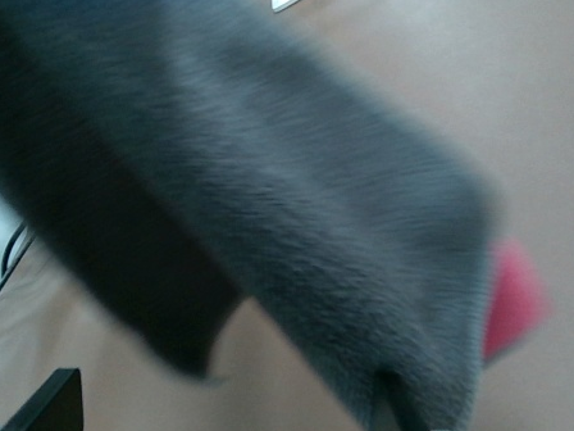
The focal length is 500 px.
Estimate the distance from the fingertips to the grey cloth seen at (x=237, y=149).

approx. 7.7 cm

